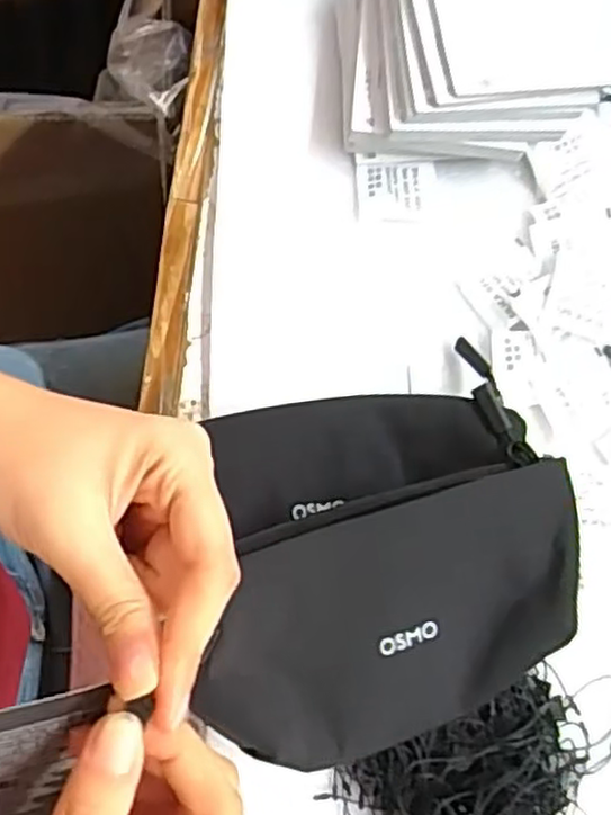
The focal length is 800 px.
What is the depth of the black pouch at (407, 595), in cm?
32.7
